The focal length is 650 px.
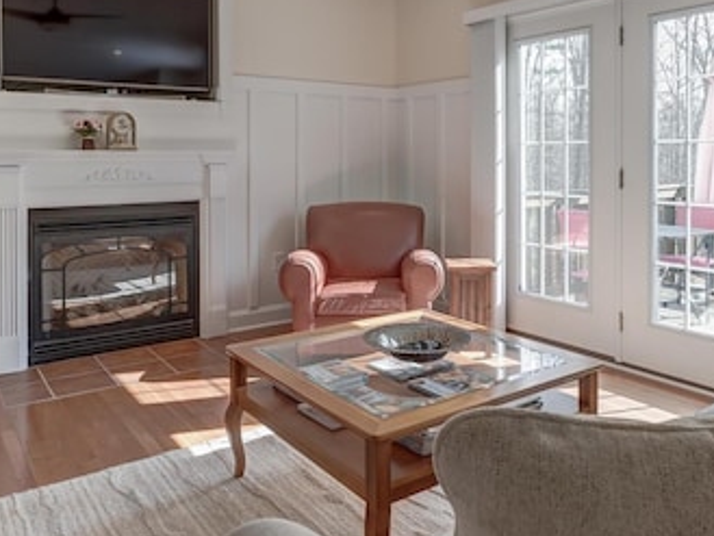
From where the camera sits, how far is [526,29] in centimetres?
389

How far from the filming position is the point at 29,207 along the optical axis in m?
3.68

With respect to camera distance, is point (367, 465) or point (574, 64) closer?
point (367, 465)

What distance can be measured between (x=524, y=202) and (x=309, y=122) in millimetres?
1653

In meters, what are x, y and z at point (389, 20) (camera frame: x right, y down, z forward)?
(0.26, -1.97, 4.95)

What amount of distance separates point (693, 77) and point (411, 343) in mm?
2103

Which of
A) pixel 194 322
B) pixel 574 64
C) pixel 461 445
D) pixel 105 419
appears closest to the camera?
pixel 461 445

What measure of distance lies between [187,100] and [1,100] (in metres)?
1.06

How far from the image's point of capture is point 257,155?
4.47 meters

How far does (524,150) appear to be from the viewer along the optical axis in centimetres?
405

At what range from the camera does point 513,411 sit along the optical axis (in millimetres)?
630

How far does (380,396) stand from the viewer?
1949 millimetres

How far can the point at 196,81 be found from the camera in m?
4.17

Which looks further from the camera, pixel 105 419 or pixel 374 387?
pixel 105 419

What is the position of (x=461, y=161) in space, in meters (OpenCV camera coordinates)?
(0.75, -0.77, 4.54)

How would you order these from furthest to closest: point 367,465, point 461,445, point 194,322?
1. point 194,322
2. point 367,465
3. point 461,445

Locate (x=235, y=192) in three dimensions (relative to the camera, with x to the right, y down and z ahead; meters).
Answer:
(-0.82, -0.53, 4.41)

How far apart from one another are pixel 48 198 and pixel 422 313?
7.48 ft

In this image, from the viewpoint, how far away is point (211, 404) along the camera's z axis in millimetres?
3189

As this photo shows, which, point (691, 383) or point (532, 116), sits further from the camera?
point (532, 116)

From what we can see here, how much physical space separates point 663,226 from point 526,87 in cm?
124

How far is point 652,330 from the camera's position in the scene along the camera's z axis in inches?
136

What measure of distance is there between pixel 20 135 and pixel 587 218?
3272 millimetres
